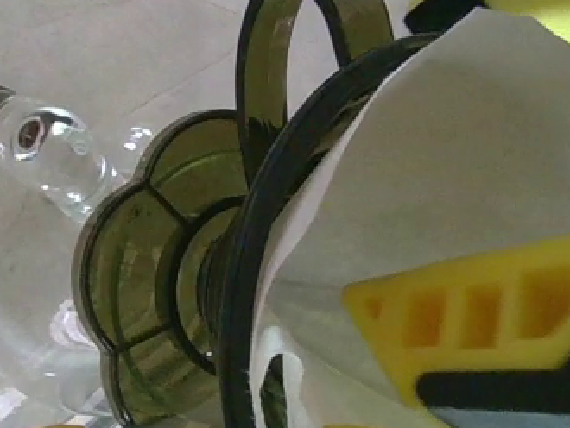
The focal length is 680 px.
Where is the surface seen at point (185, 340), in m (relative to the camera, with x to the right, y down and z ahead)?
(-0.026, 0.033, 0.176)

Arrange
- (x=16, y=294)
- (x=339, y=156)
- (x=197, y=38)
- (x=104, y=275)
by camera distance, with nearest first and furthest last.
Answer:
(x=339, y=156) < (x=104, y=275) < (x=16, y=294) < (x=197, y=38)

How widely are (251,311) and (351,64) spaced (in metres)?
0.04

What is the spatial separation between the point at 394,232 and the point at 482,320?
0.02 meters

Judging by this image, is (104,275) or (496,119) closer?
(496,119)

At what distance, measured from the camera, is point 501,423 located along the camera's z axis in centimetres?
9.9

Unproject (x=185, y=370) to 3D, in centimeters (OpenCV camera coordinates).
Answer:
(-2.6, 4.1, 17.6)

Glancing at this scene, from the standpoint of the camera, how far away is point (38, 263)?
0.26 m

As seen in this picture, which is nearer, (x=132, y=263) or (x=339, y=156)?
(x=339, y=156)

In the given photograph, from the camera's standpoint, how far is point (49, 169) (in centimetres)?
16.1

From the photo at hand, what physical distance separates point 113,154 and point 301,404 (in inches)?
8.07

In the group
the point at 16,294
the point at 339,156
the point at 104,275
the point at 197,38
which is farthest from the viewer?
the point at 197,38

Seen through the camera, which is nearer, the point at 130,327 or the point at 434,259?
the point at 434,259

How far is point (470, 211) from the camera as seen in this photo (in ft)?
0.37

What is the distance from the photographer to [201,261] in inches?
6.96

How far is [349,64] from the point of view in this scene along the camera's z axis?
113 millimetres

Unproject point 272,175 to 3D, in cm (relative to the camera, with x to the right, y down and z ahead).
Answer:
(-0.2, -0.6, 10.3)

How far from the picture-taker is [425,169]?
0.11m

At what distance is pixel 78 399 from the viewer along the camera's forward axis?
0.27 meters

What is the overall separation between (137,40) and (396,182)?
213 millimetres

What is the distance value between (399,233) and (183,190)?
3.14 inches

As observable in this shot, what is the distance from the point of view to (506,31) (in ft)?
0.37
